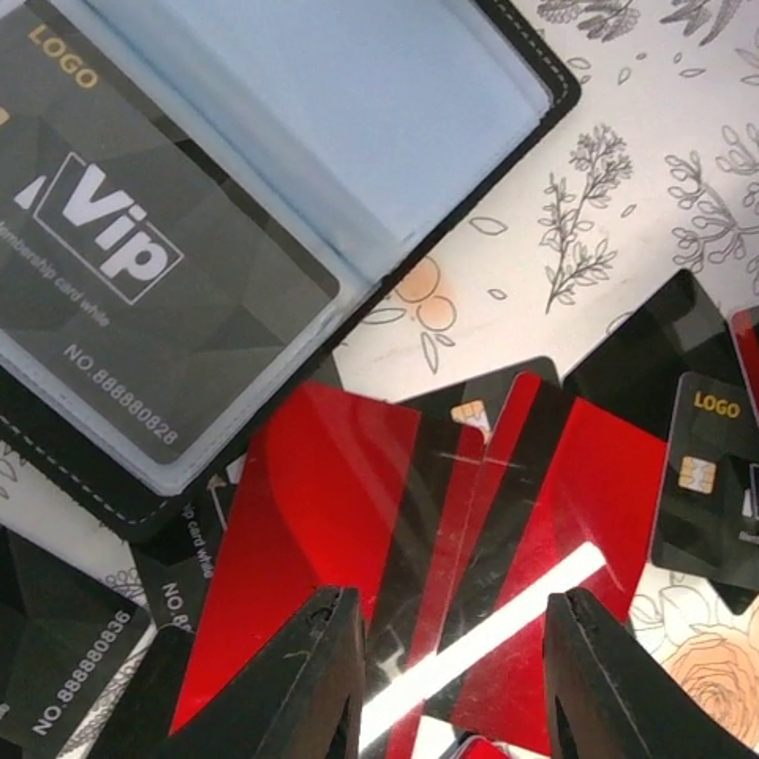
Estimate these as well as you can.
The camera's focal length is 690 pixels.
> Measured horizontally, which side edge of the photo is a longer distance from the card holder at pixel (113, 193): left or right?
Right
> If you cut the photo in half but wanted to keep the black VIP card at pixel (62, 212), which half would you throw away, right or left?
Right
